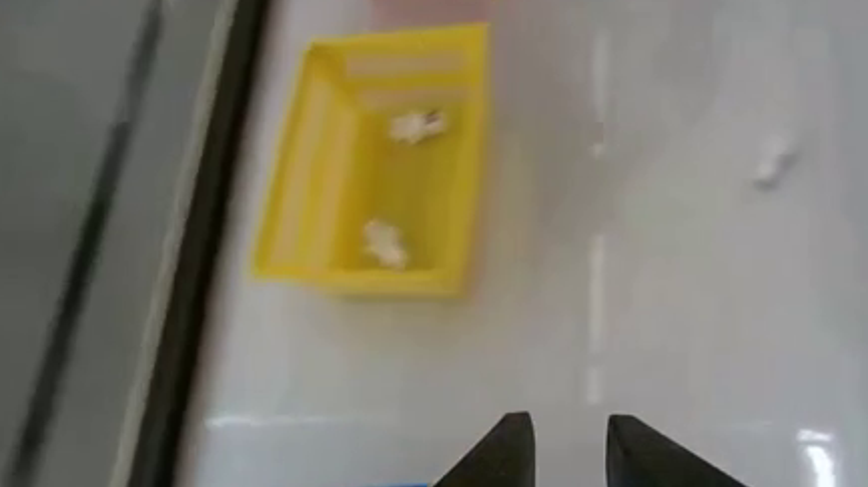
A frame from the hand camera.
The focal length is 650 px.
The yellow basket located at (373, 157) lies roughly 13 inches from the fingertips.
